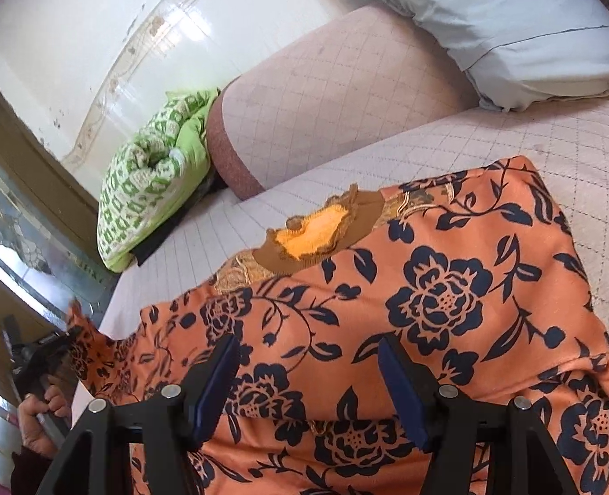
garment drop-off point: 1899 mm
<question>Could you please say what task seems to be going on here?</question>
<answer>Someone seems to be handling or folding a piece of clothing with hand-held grippers.</answer>
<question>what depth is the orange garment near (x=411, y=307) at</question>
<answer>6.5 in.</answer>
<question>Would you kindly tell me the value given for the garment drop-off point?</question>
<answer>1899 mm</answer>
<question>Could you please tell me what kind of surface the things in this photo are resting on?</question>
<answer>They are resting on what looks like a bed with a pale quilted cover.</answer>
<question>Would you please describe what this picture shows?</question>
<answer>An orange garment with a dark floral pattern is spread out in front of a gripper's two dark fingers, with a pinkish bolster and other cushions behind it and a hand holding a black device at the left.</answer>
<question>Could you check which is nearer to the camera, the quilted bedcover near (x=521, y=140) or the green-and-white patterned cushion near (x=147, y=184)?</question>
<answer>That would be the quilted bedcover.</answer>
